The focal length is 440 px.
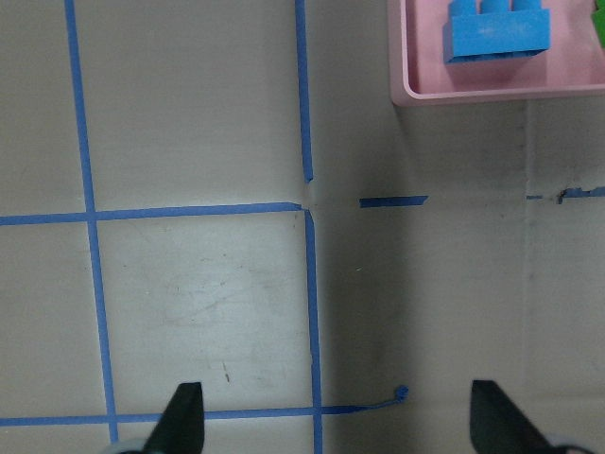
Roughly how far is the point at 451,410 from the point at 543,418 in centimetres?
10.9

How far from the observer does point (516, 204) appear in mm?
481

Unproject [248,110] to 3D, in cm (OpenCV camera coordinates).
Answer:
(-6.1, -12.7, 46.9)

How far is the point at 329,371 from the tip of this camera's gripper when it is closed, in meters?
0.361

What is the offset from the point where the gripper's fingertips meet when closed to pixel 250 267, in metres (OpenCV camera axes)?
(-0.073, -0.015, 0.330)

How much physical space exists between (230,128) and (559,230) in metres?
0.378

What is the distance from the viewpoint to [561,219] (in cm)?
48.3

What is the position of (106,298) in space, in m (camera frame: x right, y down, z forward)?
(-0.224, 0.078, 0.494)

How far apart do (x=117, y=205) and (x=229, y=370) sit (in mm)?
224

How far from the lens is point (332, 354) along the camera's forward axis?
50.2cm

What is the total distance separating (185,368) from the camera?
1.655ft

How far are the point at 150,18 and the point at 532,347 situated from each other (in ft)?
1.815

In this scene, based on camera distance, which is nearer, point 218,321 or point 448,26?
point 448,26

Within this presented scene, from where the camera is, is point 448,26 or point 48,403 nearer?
point 448,26

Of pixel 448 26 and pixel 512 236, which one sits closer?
pixel 448 26

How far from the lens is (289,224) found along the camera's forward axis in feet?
1.588

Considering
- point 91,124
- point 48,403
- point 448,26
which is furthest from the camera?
point 48,403

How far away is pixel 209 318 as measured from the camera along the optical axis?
0.497m

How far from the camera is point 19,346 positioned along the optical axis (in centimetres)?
50.1

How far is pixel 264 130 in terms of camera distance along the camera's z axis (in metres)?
0.472

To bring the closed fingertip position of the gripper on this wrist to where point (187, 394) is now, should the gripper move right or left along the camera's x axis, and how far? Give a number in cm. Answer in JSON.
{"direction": "left", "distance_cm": 4.8}

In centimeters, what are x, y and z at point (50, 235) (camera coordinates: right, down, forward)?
(-28.2, 0.7, 48.5)

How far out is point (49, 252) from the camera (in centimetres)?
48.7

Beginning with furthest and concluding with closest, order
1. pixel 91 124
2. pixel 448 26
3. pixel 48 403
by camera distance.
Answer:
pixel 48 403
pixel 91 124
pixel 448 26

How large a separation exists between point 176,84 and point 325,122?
0.164 m

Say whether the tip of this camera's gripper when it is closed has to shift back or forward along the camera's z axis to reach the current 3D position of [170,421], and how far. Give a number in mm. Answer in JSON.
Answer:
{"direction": "back", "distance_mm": 42}

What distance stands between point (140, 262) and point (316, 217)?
202 mm
